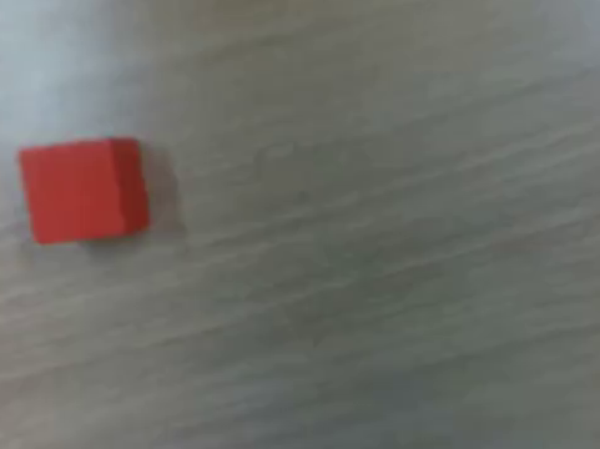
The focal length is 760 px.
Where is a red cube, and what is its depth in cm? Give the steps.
Position in the image: (85, 185)
Opposite edges: (27, 198), (144, 182)
Size in pixels = √((144 - 27)² + (198 - 182)²) = 118 px
Real size ≈ 3.3 cm
Depth = focal length × real size / size in pixels = 760 × 3.3 / 118 = 21.3 cm
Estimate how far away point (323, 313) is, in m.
0.23
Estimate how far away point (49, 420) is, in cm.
23.6
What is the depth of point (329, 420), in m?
0.23
